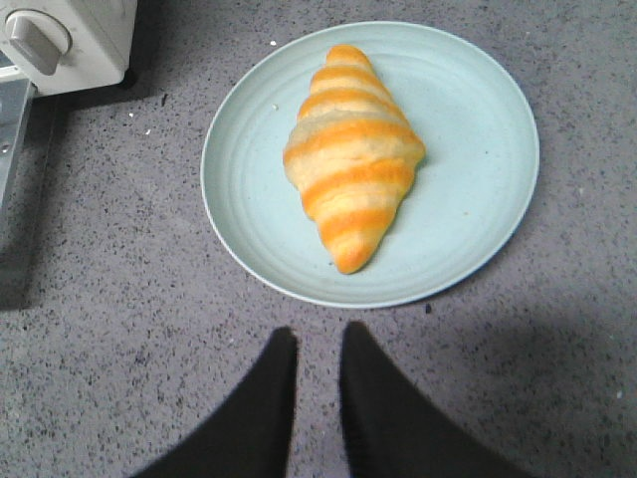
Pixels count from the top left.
### Which is farther away in this picture, pixel [63, 439] or pixel [570, 100]?
1. pixel [63, 439]
2. pixel [570, 100]
2

### So is pixel [422, 303] further from the camera than 20 inches, would you say?
1. Yes
2. No
2

### From this vantage point, how far off is pixel [513, 369]?
1. 9.9 inches
2. 5.0 inches
1

### How far from the camera would you say pixel [541, 363] is?
1. 5.3 inches
2. 9.9 inches
2

### Tell me how far it is between pixel [513, 369] and pixel [63, 439].
1. 9.7 inches
2. 1.1 inches
3. 2.3 inches
4. 4.7 inches
1

### Now find how far pixel [422, 303] is from pixel [280, 232].
1. 14.4 inches
2. 7.4 inches
3. 3.8 inches
3

